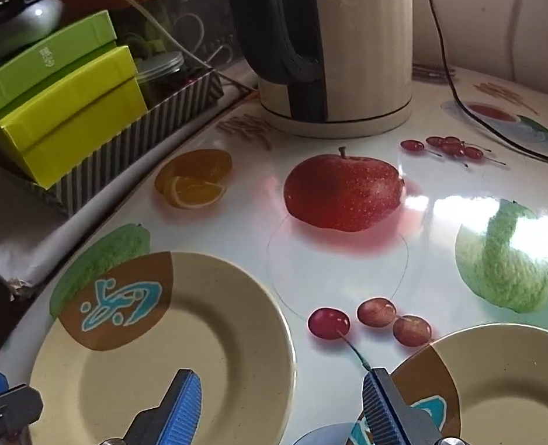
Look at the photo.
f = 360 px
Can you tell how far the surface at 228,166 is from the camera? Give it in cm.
28.4cm

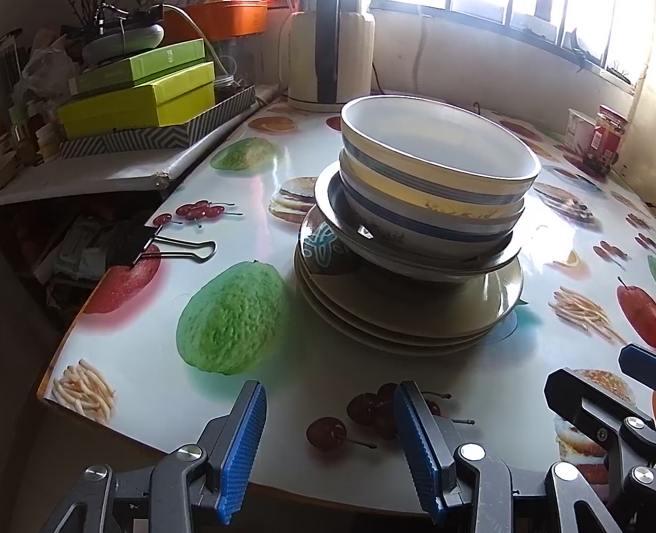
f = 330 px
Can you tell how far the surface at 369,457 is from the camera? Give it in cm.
13.7cm

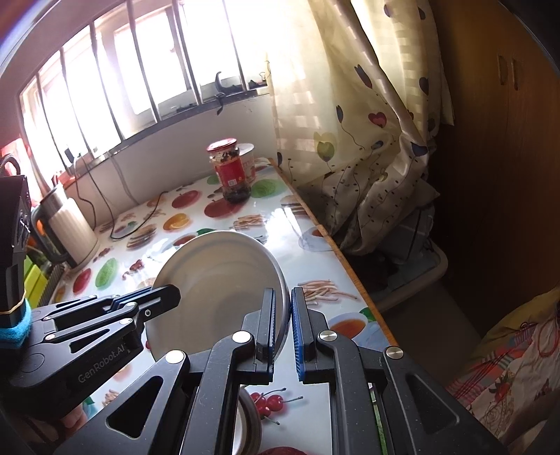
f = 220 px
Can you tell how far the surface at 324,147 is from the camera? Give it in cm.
46.7cm

